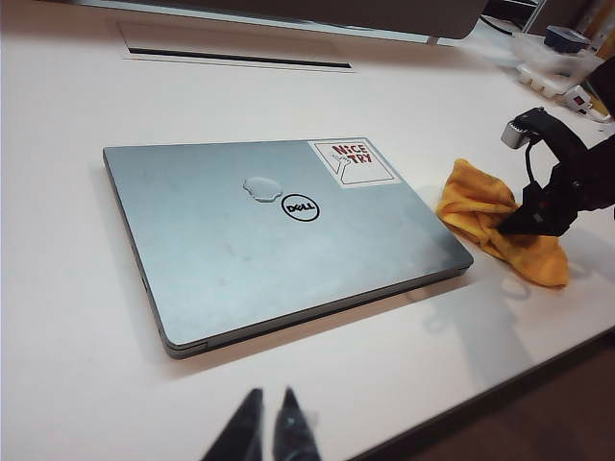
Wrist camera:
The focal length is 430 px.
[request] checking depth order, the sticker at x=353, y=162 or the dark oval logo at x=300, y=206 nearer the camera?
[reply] The dark oval logo sits closer.
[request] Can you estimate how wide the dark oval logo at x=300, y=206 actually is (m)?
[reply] Best guess: 0.039 m.
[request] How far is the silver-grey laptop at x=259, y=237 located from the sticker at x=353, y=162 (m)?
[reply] Estimated: 0.189 m.
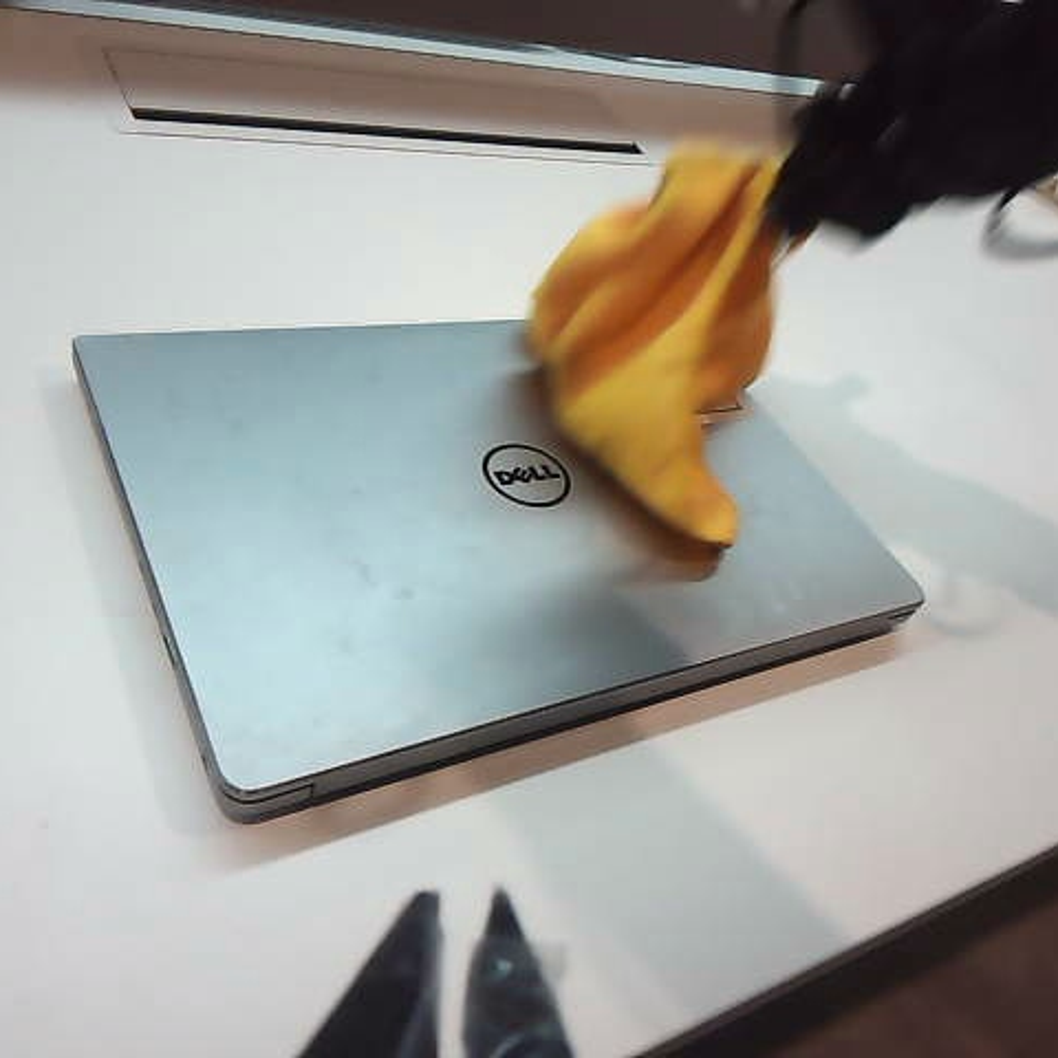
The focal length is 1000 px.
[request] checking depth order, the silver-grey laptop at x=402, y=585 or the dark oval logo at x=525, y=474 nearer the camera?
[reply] The silver-grey laptop sits closer.
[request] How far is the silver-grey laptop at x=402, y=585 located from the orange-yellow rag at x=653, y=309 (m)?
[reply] Estimated: 0.183 m.
